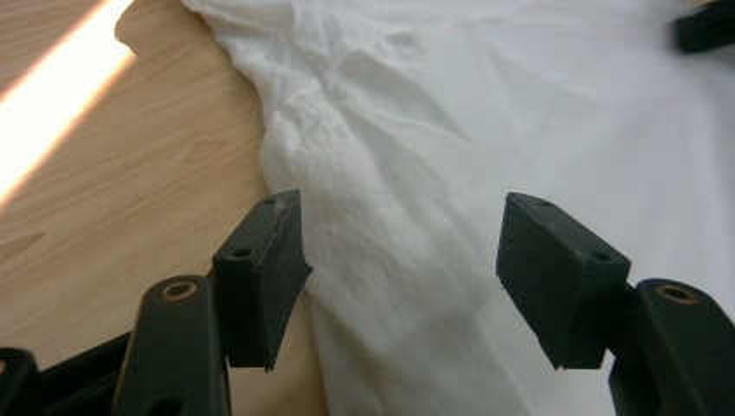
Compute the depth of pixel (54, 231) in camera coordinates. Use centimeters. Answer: Close to 15.8 cm.
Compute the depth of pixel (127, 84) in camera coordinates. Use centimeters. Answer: Close to 20.7 cm.
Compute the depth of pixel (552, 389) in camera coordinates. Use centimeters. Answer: Close to 11.5 cm.
